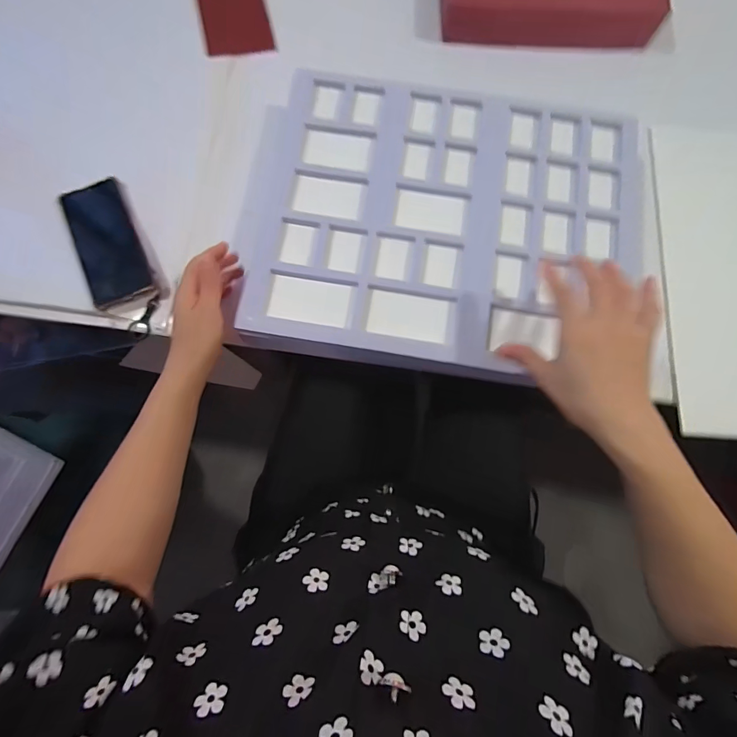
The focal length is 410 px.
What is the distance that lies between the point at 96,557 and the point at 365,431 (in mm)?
309

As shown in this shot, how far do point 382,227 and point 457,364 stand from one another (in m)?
0.182

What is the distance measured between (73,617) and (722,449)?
1636mm

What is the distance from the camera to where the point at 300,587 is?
257 mm

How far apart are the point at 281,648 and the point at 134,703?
2.77 inches

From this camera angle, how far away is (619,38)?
23.10 inches

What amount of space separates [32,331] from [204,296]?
99.5cm

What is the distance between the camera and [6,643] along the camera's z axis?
0.281 m

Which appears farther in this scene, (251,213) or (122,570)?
(251,213)

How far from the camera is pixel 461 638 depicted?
23.5cm

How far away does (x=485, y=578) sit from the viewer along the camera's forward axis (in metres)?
0.265

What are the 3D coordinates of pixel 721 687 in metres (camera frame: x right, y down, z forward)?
(0.222, 0.201, 0.259)

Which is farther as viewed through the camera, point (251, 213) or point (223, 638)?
point (251, 213)

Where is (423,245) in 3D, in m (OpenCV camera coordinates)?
(0.063, -0.142, 0.474)

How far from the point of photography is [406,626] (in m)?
0.235

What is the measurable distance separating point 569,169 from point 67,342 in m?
1.285

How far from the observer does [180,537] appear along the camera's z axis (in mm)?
974

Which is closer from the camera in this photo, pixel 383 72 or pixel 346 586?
pixel 346 586

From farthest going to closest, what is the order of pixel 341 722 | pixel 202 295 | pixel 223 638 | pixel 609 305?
pixel 202 295, pixel 609 305, pixel 223 638, pixel 341 722

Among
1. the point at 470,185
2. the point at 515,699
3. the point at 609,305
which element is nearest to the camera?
the point at 515,699

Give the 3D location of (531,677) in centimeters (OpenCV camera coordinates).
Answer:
(8.4, 16.0, 21.4)

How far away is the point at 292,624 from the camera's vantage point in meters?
0.236

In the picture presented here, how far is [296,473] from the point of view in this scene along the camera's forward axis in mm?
510
